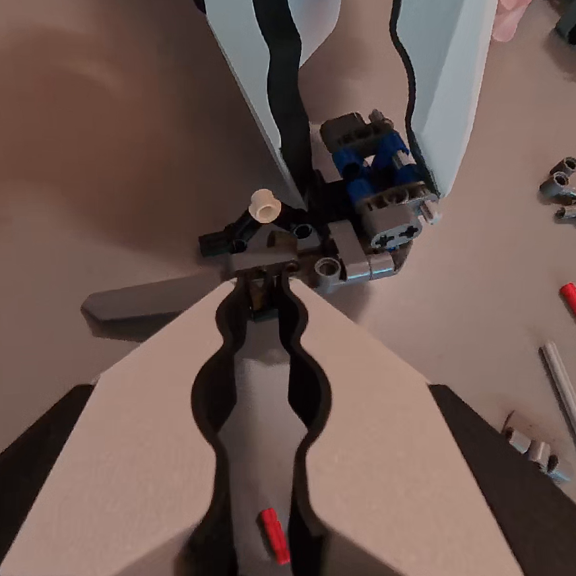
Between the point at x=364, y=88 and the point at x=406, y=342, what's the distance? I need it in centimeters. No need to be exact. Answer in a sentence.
The vector from the point at x=364, y=88 to the point at x=406, y=342 has a length of 11 cm.
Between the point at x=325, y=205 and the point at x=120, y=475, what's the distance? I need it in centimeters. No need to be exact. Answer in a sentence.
The vector from the point at x=325, y=205 to the point at x=120, y=475 has a length of 12 cm.
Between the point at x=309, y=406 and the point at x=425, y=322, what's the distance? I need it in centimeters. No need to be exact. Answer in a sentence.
The vector from the point at x=309, y=406 to the point at x=425, y=322 has a length of 10 cm.
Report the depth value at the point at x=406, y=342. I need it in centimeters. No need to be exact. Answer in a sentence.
The distance between the lens and the point at x=406, y=342 is 19 cm.
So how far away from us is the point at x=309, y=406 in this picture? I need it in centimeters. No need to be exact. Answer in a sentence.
The point at x=309, y=406 lies at roughly 10 cm from the camera.
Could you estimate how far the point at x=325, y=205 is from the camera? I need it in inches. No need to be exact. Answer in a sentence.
The camera sees the point at x=325, y=205 at a depth of 7 in.
